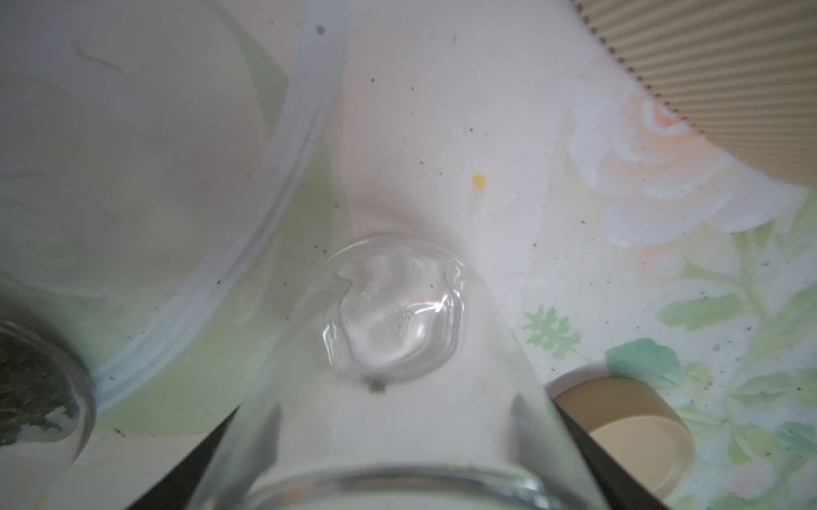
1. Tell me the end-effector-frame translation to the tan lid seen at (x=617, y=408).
Right by 11.0 centimetres / down by 4.6 centimetres / forward by 3.2 centimetres.
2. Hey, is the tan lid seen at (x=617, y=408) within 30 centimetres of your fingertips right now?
Yes.
